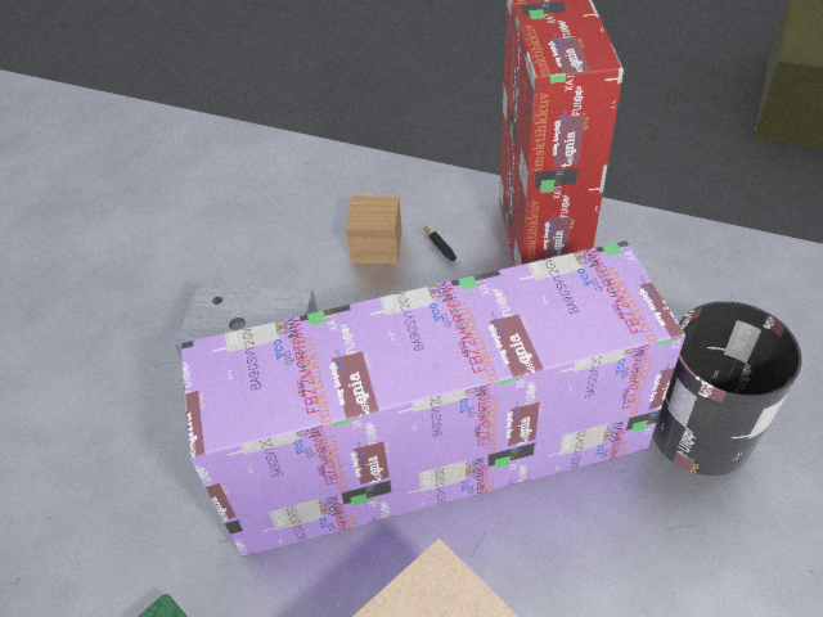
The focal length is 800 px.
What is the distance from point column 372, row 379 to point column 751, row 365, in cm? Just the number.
23.2

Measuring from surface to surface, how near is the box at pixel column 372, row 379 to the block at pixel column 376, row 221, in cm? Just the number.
12.6

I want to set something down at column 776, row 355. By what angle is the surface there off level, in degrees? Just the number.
89

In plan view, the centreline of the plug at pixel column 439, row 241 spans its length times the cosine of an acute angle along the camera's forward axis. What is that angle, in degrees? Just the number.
26

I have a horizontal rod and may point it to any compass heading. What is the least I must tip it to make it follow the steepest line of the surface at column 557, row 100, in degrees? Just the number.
90

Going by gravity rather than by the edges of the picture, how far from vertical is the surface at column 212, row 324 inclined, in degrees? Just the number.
90

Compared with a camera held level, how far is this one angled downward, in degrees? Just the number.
50

